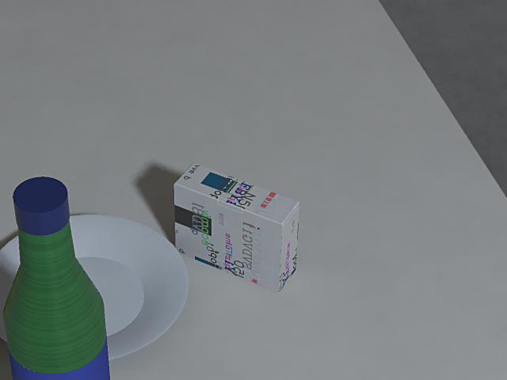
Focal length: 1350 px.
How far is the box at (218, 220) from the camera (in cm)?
100.7
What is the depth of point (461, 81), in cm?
227.0
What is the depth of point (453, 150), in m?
1.14
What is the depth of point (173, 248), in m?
1.02
